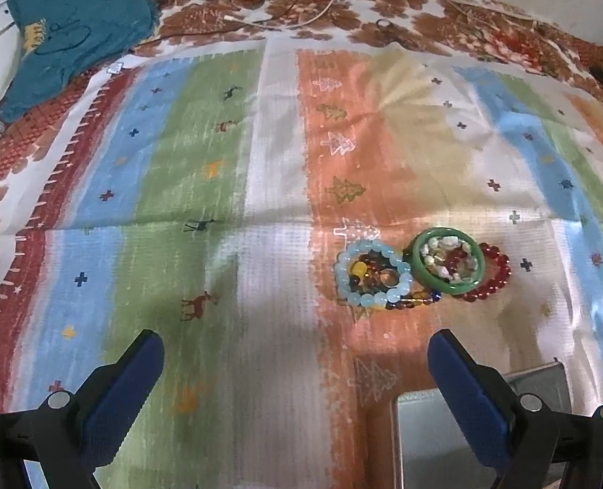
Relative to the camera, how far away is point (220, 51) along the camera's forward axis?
1.674 ft

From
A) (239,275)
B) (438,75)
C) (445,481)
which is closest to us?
(445,481)

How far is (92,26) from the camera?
1.639 ft

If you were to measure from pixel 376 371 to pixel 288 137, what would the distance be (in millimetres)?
276

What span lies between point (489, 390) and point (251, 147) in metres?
0.348

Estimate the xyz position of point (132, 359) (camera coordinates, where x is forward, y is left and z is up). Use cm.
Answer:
(8.6, 5.2, -3.6)

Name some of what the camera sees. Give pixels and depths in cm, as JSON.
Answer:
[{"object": "crumpled teal garment", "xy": [77, 26], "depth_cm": 48.6}]

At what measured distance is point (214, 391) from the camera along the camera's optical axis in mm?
219

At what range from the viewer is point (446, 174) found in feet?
1.152

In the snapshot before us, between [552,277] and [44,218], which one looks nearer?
[552,277]

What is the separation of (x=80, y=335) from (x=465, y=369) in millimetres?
297

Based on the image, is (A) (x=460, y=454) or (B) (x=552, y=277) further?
(B) (x=552, y=277)

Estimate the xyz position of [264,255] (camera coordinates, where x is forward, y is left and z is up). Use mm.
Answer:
(284, 32, -9)

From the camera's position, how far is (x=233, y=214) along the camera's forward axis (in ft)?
1.018

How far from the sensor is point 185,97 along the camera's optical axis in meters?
0.428

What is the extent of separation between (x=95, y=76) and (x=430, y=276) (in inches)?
25.87

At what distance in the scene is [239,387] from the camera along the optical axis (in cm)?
22.2

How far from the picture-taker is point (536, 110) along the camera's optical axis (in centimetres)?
46.2
